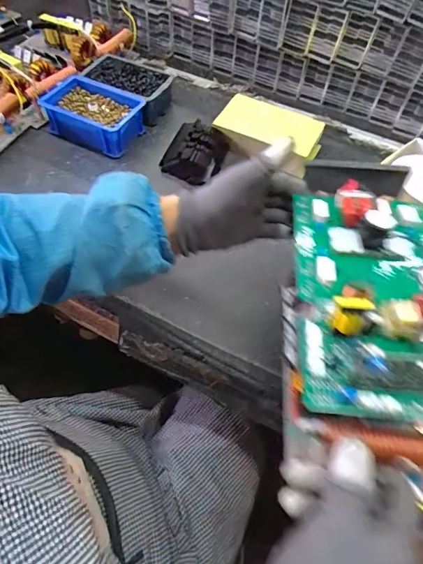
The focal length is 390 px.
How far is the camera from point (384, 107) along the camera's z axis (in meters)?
0.729

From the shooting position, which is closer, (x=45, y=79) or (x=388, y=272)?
(x=388, y=272)

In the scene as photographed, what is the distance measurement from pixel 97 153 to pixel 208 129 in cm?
18.7

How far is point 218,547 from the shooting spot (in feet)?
1.605

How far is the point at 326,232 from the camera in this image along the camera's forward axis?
1.184 ft

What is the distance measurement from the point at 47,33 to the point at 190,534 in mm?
902

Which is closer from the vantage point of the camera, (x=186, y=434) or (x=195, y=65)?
(x=186, y=434)

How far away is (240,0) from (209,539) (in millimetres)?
806

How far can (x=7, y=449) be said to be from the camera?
0.272 meters

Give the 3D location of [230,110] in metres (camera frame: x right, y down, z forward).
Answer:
(0.032, -0.285, 0.652)

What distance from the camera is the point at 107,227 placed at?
0.366 m

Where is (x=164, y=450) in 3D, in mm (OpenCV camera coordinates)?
(-66, 237, 552)

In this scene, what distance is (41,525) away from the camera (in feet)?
0.867

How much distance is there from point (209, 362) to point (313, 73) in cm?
58.1

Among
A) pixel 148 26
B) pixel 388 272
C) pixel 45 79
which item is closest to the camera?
pixel 388 272

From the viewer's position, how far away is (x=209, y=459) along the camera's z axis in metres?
0.534

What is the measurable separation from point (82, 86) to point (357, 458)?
2.212ft

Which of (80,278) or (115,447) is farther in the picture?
(115,447)

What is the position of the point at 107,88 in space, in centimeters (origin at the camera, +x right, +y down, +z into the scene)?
(-17.2, -32.0, 64.8)

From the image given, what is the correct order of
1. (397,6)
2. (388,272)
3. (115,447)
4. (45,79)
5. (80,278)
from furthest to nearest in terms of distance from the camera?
(45,79) → (397,6) → (115,447) → (80,278) → (388,272)

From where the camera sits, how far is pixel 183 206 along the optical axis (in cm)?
37.5

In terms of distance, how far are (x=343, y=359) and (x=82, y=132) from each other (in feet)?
1.805

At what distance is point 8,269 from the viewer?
1.155 feet
